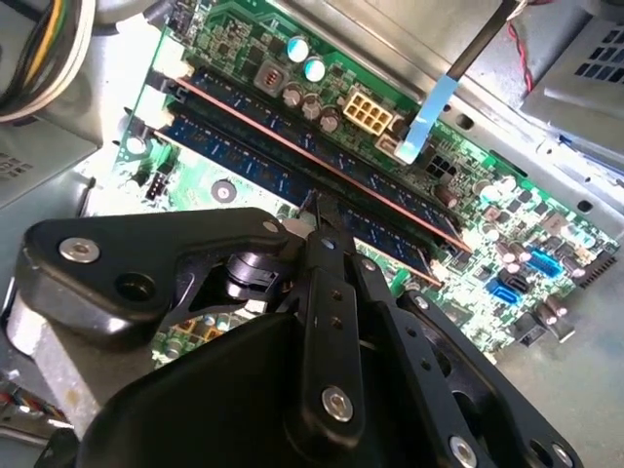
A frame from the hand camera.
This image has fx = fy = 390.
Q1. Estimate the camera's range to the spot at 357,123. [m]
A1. about 0.157 m

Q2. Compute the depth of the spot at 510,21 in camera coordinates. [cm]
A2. about 16.4 cm

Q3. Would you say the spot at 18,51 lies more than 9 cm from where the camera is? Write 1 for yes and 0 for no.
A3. 1

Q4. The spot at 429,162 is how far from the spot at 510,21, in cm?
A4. about 7.0 cm

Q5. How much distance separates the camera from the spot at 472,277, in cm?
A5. about 21.3 cm

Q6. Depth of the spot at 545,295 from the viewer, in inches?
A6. about 8.6 in

